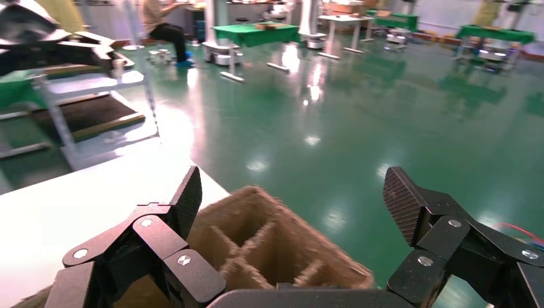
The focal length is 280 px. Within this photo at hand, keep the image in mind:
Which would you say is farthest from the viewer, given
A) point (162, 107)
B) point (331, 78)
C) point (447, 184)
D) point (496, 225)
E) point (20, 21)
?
point (331, 78)

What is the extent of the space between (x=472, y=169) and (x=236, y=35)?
3048mm

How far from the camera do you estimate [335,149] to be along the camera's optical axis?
2549 mm

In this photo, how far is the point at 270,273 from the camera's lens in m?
0.515

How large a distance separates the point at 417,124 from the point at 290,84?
5.911ft

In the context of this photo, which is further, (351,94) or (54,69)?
(351,94)

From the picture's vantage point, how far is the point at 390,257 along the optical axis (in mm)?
1572

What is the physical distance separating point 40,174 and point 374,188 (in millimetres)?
2404

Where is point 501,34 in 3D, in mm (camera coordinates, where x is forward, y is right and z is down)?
(5903, 4850, -2608)

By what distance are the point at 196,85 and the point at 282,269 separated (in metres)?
3.665

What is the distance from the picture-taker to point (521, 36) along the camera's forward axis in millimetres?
5763

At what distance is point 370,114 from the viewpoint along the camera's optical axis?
327.5 centimetres

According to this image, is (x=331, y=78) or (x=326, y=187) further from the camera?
(x=331, y=78)

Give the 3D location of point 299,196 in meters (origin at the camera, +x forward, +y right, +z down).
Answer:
(1.994, 0.178, 0.275)

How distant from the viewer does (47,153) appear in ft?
7.125

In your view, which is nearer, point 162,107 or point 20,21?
point 20,21

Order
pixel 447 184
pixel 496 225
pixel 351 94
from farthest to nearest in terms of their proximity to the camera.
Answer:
1. pixel 351 94
2. pixel 447 184
3. pixel 496 225

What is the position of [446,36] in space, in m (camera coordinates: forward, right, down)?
(7.527, 4.686, -3.290)

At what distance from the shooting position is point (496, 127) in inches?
125.83

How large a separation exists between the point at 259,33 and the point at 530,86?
178.79 inches

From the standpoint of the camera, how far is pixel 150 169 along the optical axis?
101.9cm

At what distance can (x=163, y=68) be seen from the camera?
172.28 inches

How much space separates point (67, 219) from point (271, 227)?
0.679 meters
